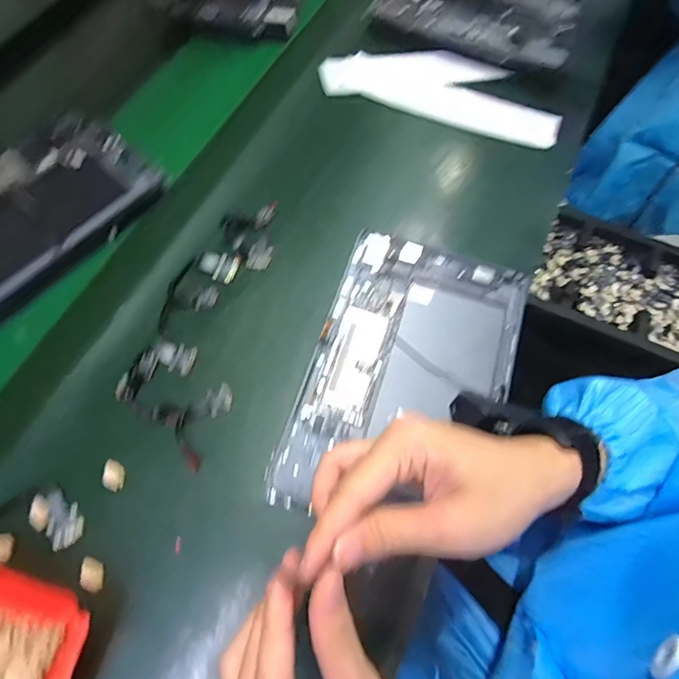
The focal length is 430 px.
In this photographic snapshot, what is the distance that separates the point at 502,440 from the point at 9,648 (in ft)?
1.186

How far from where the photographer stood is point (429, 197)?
513 millimetres

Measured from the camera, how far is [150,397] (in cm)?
37.2

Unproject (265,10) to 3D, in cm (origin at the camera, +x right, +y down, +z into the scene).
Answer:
(-9.7, -43.0, 55.6)

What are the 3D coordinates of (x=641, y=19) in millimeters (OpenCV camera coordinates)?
(458, -486, 646)

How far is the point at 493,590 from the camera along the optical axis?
0.364m

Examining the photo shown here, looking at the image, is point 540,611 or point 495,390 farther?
point 495,390

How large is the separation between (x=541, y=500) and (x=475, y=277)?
22.8 centimetres

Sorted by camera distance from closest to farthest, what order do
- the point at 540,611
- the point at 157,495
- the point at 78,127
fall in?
the point at 540,611 → the point at 157,495 → the point at 78,127

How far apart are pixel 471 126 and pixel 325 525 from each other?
1.614 ft

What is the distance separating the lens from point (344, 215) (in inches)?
18.59

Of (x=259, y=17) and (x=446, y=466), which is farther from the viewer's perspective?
(x=259, y=17)

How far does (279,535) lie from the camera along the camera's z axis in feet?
1.158

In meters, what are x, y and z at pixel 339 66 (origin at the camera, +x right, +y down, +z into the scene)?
(0.000, -0.346, 0.539)

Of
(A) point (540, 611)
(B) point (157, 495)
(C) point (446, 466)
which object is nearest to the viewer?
(C) point (446, 466)

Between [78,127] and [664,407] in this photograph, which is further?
[78,127]

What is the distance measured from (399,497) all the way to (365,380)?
14.6 cm

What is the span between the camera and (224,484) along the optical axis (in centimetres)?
35.8

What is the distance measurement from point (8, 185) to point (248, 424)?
0.350 m

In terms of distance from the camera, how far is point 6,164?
44.0 cm

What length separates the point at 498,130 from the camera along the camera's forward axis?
50.9 cm

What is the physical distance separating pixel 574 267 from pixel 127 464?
0.707 meters

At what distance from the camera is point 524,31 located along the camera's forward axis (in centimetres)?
53.5
